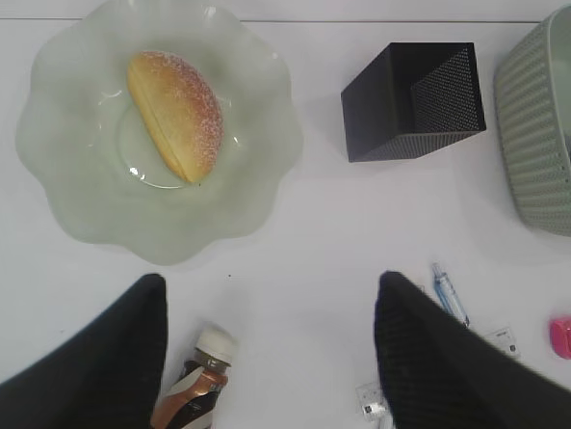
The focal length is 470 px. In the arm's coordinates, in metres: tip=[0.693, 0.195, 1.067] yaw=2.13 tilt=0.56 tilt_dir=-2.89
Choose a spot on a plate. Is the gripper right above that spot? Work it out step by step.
Plate: at (81, 207)
Going straight down, the gripper lands at: (199, 273)
Offset right in the image ≈ -0.095 m
Offset up in the image ≈ 0.051 m
Image right, in the arm's axes = (cos(yaw), sin(yaw)) = (cos(2.13), sin(2.13)) = (-0.531, 0.848)
Image up, in the arm's axes = (-sin(yaw), cos(yaw)) = (-0.848, -0.531)
Move = offset right * image right + offset up * image up = -0.095 * (-0.531, 0.848) + 0.051 * (-0.848, -0.531) = (0.007, -0.108) m
New position = tip + move = (0.693, 0.195) + (0.007, -0.108) = (0.700, 0.087) m
Distance to move = sqrt(0.007^2 + (-0.108)^2) = 0.108 m
Lined up (within 0.02 m)? 0.108 >= 0.02, so no
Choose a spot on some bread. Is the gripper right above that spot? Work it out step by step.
Bread: at (177, 112)
Going straight down, the gripper lands at: (199, 273)
Offset right in the image ≈ -0.025 m
Offset up in the image ≈ 0.126 m
Image right, in the arm's axes = (cos(yaw), sin(yaw)) = (cos(2.13), sin(2.13)) = (-0.531, 0.848)
Image up, in the arm's axes = (-sin(yaw), cos(yaw)) = (-0.848, -0.531)
Move = offset right * image right + offset up * image up = -0.025 * (-0.531, 0.848) + 0.126 * (-0.848, -0.531) = (-0.094, -0.088) m
New position = tip + move = (0.693, 0.195) + (-0.094, -0.088) = (0.599, 0.107) m
Distance to move = sqrt((-0.094)^2 + (-0.088)^2) = 0.129 m
Lined up (within 0.02 m)? 0.129 >= 0.02, so no
